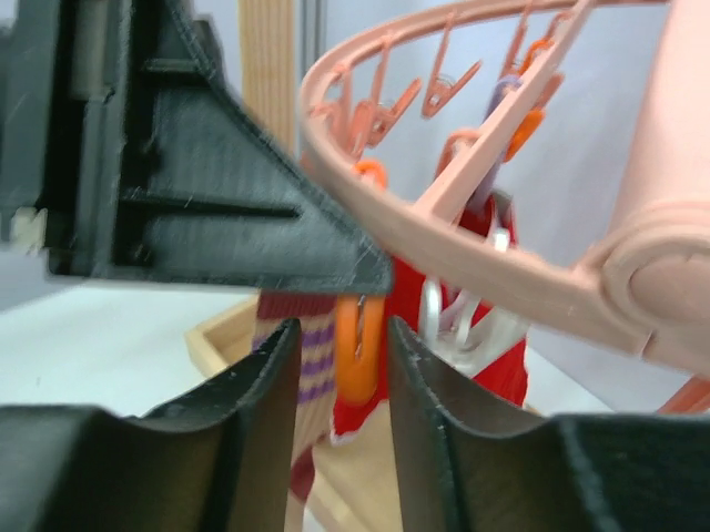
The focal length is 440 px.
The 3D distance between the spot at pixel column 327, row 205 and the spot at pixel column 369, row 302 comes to 3.4 cm.
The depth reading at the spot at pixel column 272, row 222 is 12.7 cm.
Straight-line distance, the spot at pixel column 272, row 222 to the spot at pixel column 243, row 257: 1.3 cm.
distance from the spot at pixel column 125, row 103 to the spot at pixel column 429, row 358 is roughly 10.1 cm
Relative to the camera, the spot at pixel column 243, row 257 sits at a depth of 12.6 cm.
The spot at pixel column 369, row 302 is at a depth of 14.0 cm.
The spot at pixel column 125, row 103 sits 11.1 cm from the camera.
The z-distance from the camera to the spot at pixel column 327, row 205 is 12.9 cm.
